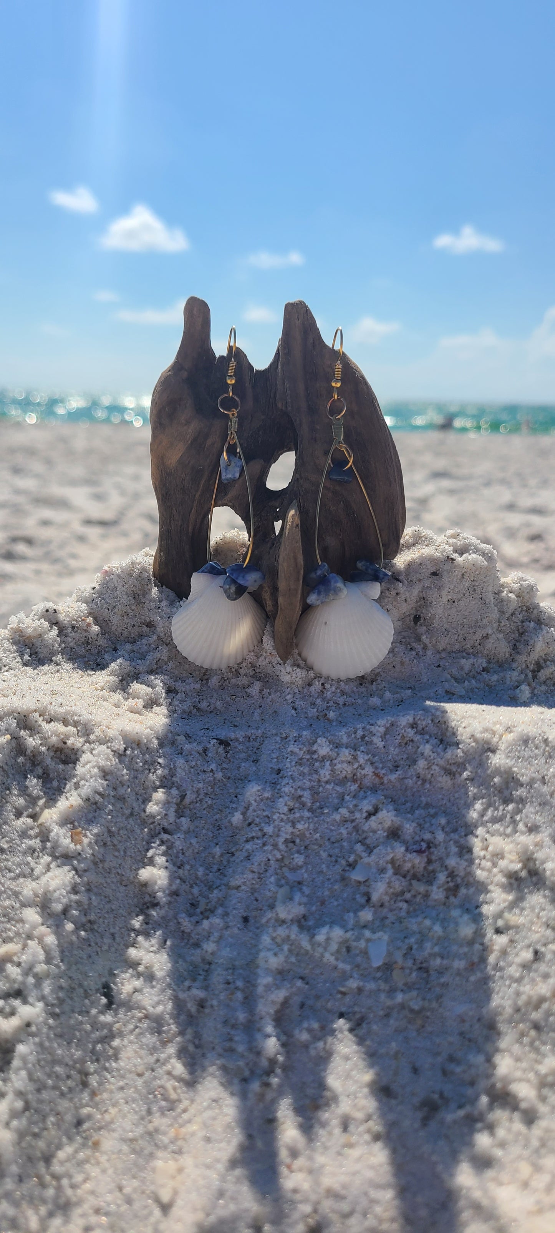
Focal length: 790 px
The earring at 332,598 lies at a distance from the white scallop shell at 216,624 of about 29 mm.
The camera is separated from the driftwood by 216 mm.
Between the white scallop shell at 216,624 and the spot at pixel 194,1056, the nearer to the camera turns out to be the spot at pixel 194,1056.
